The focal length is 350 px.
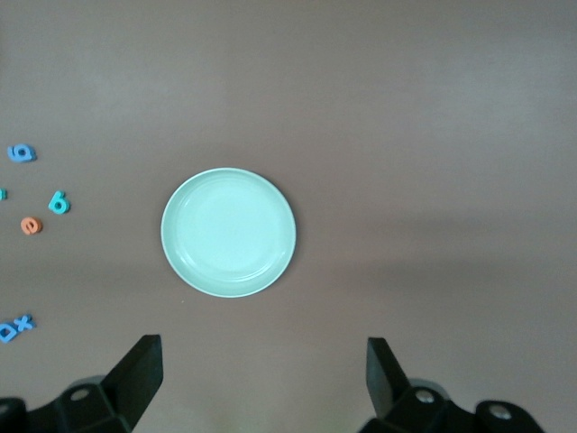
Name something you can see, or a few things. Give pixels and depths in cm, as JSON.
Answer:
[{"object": "green plate", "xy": [228, 231], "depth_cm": 53.6}]

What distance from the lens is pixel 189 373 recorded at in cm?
59.7

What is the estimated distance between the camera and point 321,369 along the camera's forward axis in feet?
1.951

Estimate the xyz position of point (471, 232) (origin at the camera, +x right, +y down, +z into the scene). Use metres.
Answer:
(0.283, 0.022, 0.542)

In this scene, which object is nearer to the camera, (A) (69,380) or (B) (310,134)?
(B) (310,134)

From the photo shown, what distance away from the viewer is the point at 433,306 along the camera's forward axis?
569 mm

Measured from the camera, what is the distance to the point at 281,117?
50.5cm

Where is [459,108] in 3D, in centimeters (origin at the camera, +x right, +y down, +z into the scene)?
(24.4, -15.8, 50.2)

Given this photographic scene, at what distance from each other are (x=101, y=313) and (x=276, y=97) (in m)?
0.447

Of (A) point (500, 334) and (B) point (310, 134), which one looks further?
(A) point (500, 334)

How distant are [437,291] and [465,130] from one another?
10.04 inches

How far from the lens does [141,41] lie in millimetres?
482

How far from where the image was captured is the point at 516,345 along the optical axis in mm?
584

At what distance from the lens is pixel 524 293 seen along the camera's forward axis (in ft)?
1.853

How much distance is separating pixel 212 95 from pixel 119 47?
143 millimetres

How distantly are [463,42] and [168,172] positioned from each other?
1.519 ft

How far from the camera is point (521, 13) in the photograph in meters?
0.476

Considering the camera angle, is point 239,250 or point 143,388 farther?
point 239,250
